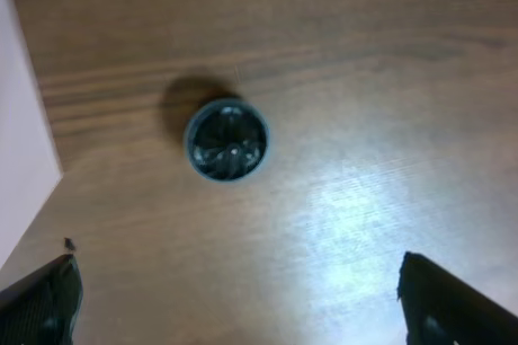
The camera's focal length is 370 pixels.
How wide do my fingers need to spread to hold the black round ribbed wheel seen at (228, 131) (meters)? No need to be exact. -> About 0.05 meters
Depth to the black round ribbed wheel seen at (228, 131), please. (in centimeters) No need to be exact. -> About 21 centimeters
